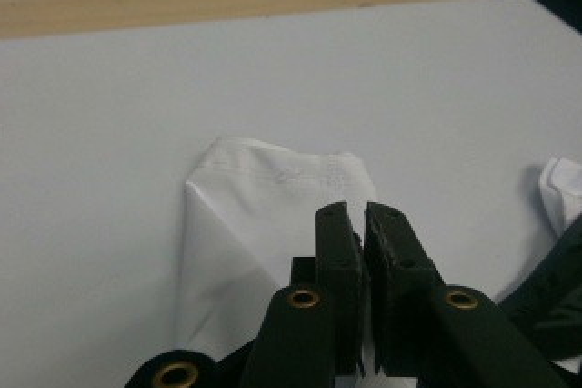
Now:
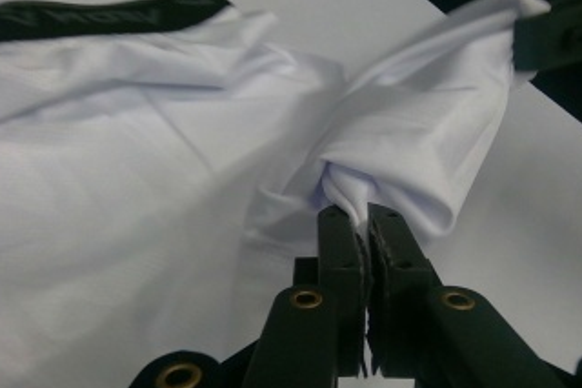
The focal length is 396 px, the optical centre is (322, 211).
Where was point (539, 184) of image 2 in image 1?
out of view
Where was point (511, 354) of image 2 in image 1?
on the gripper
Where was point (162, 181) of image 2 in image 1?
[411, 133]
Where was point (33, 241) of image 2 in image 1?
[345, 152]
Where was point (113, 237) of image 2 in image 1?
[388, 159]
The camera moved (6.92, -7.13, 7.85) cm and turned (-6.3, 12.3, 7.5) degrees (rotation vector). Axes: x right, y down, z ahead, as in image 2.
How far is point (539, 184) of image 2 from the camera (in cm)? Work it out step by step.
In image 1: out of view, so can't triangulate
Depth ≈ 30.9 cm
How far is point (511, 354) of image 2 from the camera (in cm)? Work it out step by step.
In image 1: it moves with the camera, so can't triangulate
Depth ≈ 5.7 cm
